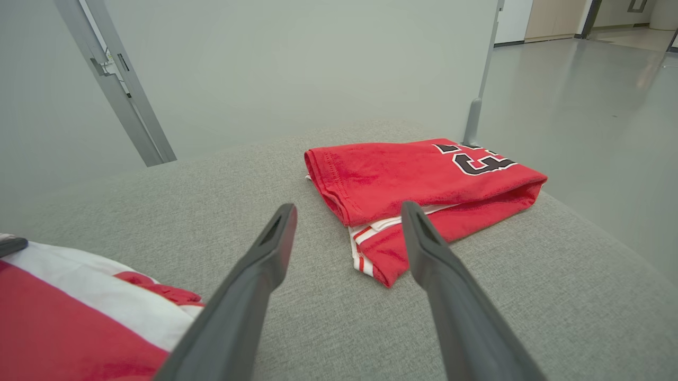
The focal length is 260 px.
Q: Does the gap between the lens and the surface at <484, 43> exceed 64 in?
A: No.
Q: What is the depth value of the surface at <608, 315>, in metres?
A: It's 0.172 m away.
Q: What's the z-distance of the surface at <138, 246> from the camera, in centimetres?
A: It's about 23.8 cm away.
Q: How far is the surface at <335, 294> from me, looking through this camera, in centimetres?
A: The depth is 19.4 cm.
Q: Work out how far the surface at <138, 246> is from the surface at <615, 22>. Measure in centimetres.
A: They're about 534.7 cm apart.
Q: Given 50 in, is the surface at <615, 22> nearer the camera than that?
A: No.
